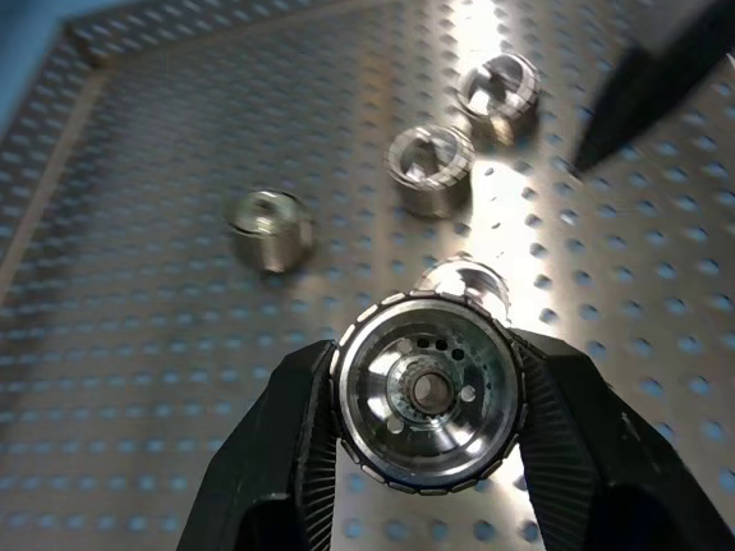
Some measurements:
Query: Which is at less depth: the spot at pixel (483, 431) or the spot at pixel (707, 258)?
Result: The spot at pixel (483, 431)
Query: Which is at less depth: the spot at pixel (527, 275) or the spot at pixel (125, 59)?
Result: The spot at pixel (527, 275)
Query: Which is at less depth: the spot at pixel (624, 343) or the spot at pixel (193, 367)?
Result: The spot at pixel (624, 343)
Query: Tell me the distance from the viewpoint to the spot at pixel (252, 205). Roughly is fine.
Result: 0.27 meters
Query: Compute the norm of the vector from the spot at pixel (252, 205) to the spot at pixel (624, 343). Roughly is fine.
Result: 0.19 meters
